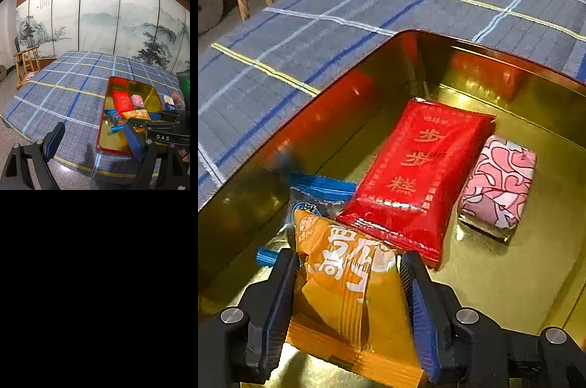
Question: From the camera's point of view, which is nearer: pixel x=420, y=225 or pixel x=455, y=60?
Answer: pixel x=420, y=225

Question: depth of pixel x=274, y=159
Measure in centimeters. Roughly is fine. Digits only.
Answer: 17

Question: Which of pixel x=582, y=273 and the orange snack packet near x=347, y=302 is the camera farther from?
Answer: pixel x=582, y=273

Question: Could you estimate how far pixel x=550, y=336 is from the camera, in centimeters? Roughly is fine. Digits only.
Answer: 7

Question: How far is pixel x=497, y=198 from me, looking through this camera, in centimeters? Roughly is fine. Digits only.
Answer: 15

Question: Distance of pixel x=328, y=348 from the lens, in centimeters? Roughly is fine. Digits only.
Answer: 10

